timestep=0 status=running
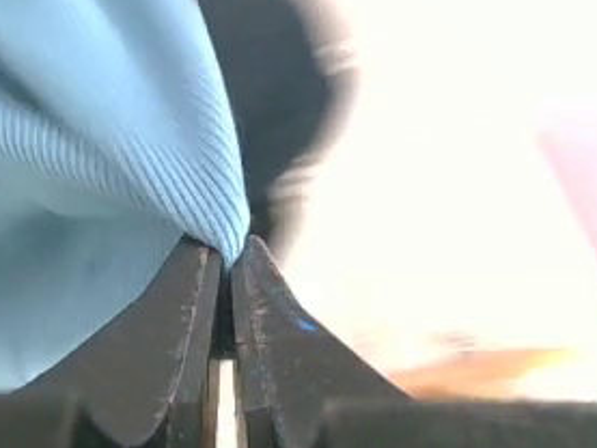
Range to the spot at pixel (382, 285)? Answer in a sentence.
Along the camera's viewing axis, the spot at pixel (382, 285) is 55.5 centimetres out.
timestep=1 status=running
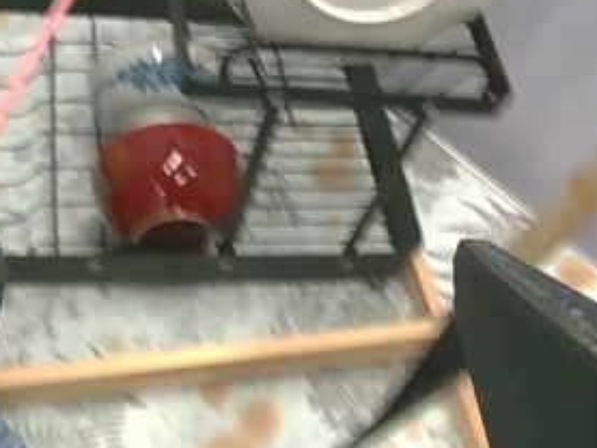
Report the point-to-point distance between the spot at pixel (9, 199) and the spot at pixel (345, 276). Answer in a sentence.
The spot at pixel (9, 199) and the spot at pixel (345, 276) are 27.2 centimetres apart.
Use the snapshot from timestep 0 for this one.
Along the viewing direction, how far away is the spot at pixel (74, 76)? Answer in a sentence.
Looking through the camera, the spot at pixel (74, 76) is about 15.7 centimetres away.
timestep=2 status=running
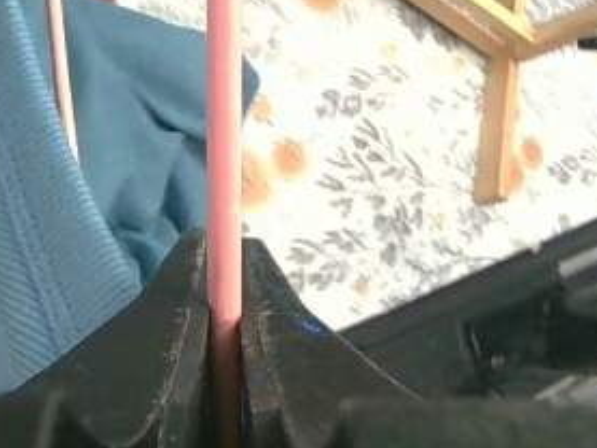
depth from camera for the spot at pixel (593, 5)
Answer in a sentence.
From the look of it, the spot at pixel (593, 5) is 63.6 centimetres from the camera.
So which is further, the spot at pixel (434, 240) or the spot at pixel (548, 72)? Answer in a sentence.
Of the spot at pixel (434, 240) and the spot at pixel (548, 72), the camera is farther from the spot at pixel (548, 72).
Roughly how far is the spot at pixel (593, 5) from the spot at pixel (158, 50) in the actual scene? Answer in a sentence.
A straight line from the spot at pixel (593, 5) to the spot at pixel (158, 50) would be 35.0 centimetres long.
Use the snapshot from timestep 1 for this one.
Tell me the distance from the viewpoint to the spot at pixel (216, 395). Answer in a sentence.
Looking through the camera, the spot at pixel (216, 395) is about 62.8 centimetres away.
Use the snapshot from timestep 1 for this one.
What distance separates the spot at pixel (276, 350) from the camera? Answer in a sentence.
The z-distance from the camera to the spot at pixel (276, 350) is 61.2 centimetres.
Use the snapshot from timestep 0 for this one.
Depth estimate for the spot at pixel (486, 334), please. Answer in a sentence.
The image puts the spot at pixel (486, 334) at a depth of 61.0 centimetres.
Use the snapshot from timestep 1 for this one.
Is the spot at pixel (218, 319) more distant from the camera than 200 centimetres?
no
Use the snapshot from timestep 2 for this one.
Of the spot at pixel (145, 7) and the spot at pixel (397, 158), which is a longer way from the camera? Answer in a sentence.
Ranking the spot at pixel (145, 7) and the spot at pixel (397, 158) by depth, the farther comes out as the spot at pixel (397, 158).
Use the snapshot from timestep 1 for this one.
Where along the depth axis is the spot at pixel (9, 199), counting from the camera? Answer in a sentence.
The spot at pixel (9, 199) is at a depth of 65.6 centimetres.
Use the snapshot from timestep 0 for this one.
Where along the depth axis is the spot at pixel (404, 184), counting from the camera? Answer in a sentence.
The distance between the lens and the spot at pixel (404, 184) is 56.8 centimetres.
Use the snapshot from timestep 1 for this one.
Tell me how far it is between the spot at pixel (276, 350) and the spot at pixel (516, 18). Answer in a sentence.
A straight line from the spot at pixel (276, 350) to the spot at pixel (516, 18) would be 36.4 centimetres long.
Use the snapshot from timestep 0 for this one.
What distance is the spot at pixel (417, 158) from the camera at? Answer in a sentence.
The range from the camera to the spot at pixel (417, 158) is 57.5 centimetres.
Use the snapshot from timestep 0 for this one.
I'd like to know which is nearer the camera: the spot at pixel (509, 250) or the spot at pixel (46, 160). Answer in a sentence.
Of the two, the spot at pixel (509, 250) and the spot at pixel (46, 160), the one nearest the camera is the spot at pixel (46, 160).
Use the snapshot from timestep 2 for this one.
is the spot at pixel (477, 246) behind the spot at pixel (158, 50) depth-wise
yes
